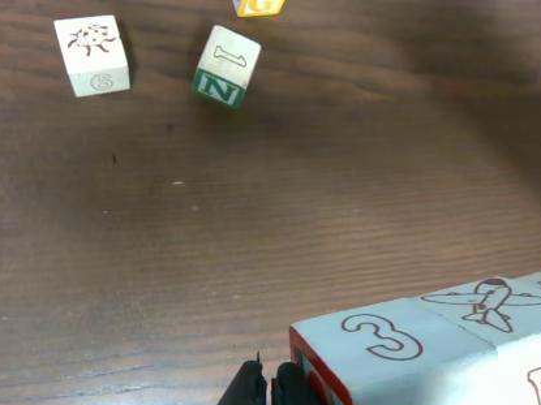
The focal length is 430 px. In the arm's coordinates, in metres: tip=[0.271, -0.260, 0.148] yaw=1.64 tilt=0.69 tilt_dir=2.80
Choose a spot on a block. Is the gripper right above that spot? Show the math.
Block: pixel (87, 34)
Going straight down, the gripper lands at: (182, 337)
Gap right in the picture: about -0.060 m
Gap up in the picture: about 0.155 m
Picture right, in the arm's axes = (cos(yaw), sin(yaw)) = (cos(1.64), sin(1.64)) = (-0.069, 0.998)
Picture up, in the arm's axes = (-sin(yaw), cos(yaw)) = (-0.998, -0.069)
Move = gap right * picture right + gap up * picture up = -0.060 * (-0.069, 0.998) + 0.155 * (-0.998, -0.069) = (-0.151, -0.071) m
Goal = tip + move = (0.271, -0.260) + (-0.151, -0.071) = (0.120, -0.331) m
Length of the move = sqrt((-0.151)^2 + (-0.071)^2) = 0.167 m
Lined up (within 0.02 m)? 0.167 >= 0.02, so no
